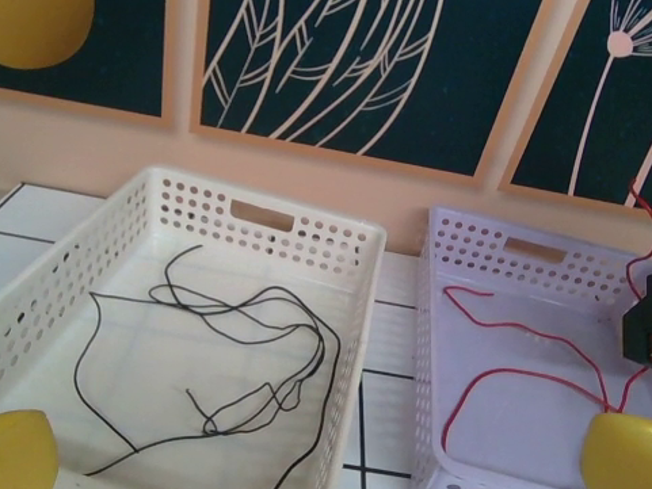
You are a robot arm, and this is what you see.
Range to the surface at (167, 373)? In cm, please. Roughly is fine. 43 centimeters.
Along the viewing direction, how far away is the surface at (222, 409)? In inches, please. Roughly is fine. Roughly 16 inches.
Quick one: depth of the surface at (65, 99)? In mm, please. About 560 millimeters.
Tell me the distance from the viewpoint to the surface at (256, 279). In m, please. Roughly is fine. Approximately 0.55 meters.
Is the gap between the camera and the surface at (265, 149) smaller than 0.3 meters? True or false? False
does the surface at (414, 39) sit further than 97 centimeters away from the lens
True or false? False
